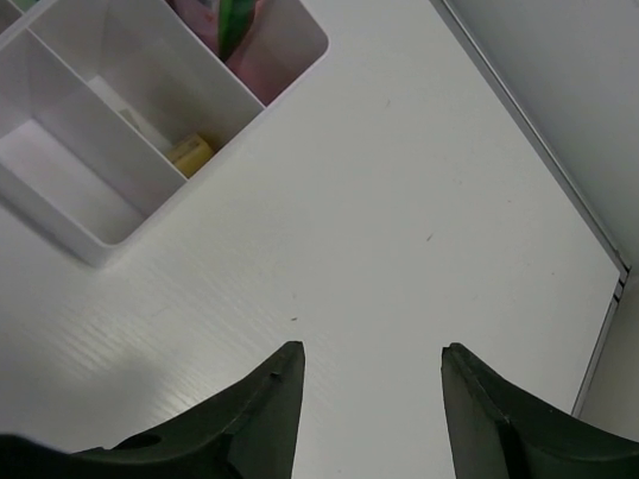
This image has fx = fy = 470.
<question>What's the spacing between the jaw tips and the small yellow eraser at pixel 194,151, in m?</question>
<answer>0.194m.</answer>
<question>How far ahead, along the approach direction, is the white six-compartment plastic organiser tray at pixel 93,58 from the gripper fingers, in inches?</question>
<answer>Estimated 7.9in.</answer>
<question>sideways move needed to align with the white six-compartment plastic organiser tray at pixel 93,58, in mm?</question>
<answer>About 166mm left, I think.</answer>
